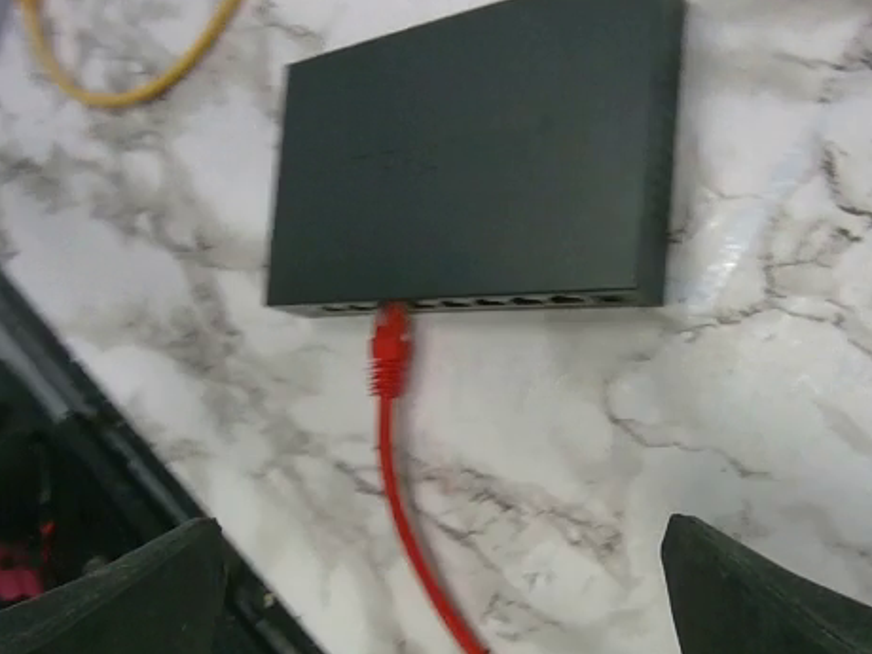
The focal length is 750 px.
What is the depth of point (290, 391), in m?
0.324
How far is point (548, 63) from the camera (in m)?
0.233
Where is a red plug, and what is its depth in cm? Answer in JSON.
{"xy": [389, 344], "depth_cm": 27.4}
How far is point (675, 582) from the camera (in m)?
0.139
